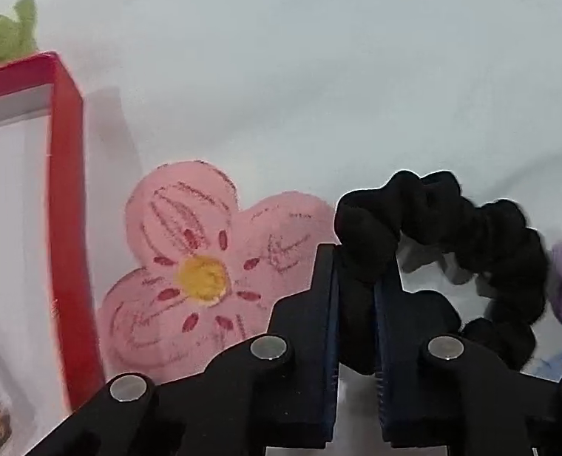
(1) Between the surface at (64, 305) and the surface at (213, 6), which is at greater depth? Answer in JSON.
Solution: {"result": "surface at (213, 6)"}
(2) distance from camera to the surface at (290, 69)? Answer in centimeters. Answer in JSON.
Solution: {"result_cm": 15.8}
(3) The surface at (190, 235) — depth? Answer in centimeters. Answer in JSON.
Solution: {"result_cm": 14.6}
